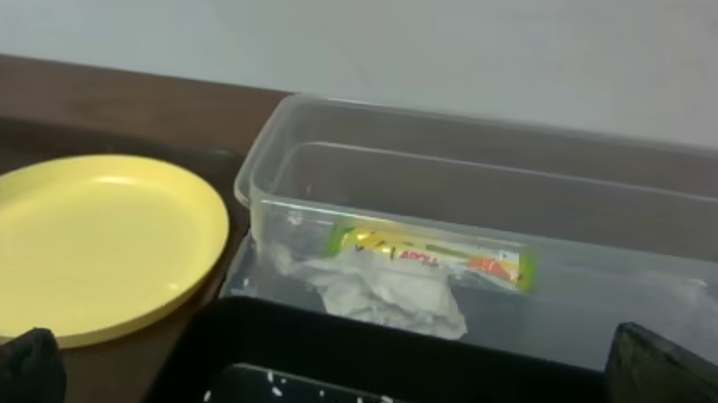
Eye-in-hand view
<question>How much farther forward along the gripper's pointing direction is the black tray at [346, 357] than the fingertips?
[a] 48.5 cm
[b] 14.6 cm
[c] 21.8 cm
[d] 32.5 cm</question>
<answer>b</answer>
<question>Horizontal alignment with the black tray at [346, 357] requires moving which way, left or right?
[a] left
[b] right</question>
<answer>b</answer>
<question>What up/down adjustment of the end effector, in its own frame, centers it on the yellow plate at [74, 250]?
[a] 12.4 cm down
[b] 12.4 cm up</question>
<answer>a</answer>
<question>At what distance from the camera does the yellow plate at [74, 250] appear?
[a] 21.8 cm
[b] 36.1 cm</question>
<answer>b</answer>
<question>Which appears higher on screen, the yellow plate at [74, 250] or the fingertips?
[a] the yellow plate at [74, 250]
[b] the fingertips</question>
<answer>a</answer>
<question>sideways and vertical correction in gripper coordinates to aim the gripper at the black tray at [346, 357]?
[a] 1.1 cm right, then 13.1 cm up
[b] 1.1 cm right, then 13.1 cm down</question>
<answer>b</answer>
